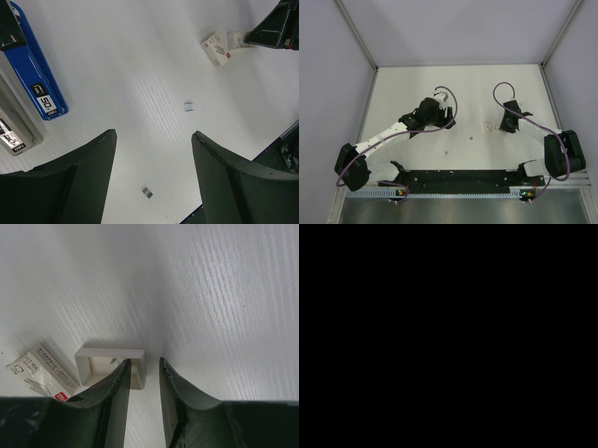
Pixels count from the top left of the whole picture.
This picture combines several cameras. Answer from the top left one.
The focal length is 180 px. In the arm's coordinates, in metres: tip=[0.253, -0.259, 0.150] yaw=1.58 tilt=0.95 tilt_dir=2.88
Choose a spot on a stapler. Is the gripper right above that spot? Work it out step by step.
Stapler: pixel (33, 75)
Where the gripper would land: (122, 127)
Error right in the picture ≈ -0.107 m
Error up in the picture ≈ 0.060 m
Picture right, in the arm's axes = (cos(yaw), sin(yaw)) = (cos(1.58), sin(1.58)) = (-0.009, 1.000)
Picture up, in the arm's axes = (-sin(yaw), cos(yaw)) = (-1.000, -0.009)
Move = error right × picture right + error up × picture up = -0.107 × (-0.009, 1.000) + 0.060 × (-1.000, -0.009) = (-0.059, -0.108) m
Goal = tip + move = (0.253, -0.259) + (-0.059, -0.108) = (0.194, -0.367) m
Distance to move = √((-0.059)² + (-0.108)²) = 0.123 m
Lined up (within 0.02 m)? 0.123 ≥ 0.02, so no
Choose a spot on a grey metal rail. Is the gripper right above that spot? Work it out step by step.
Grey metal rail: pixel (14, 130)
Where the gripper would land: (122, 127)
Error right in the picture ≈ -0.126 m
Error up in the picture ≈ 0.000 m
Picture right, in the arm's axes = (cos(yaw), sin(yaw)) = (cos(1.58), sin(1.58)) = (-0.009, 1.000)
Picture up, in the arm's axes = (-sin(yaw), cos(yaw)) = (-1.000, -0.009)
Move = error right × picture right + error up × picture up = -0.126 × (-0.009, 1.000) + 0.000 × (-1.000, -0.009) = (0.001, -0.126) m
Goal = tip + move = (0.253, -0.259) + (0.001, -0.126) = (0.254, -0.385) m
Distance to move = √(0.001² + (-0.126)²) = 0.126 m
Lined up (within 0.02 m)? 0.126 ≥ 0.02, so no
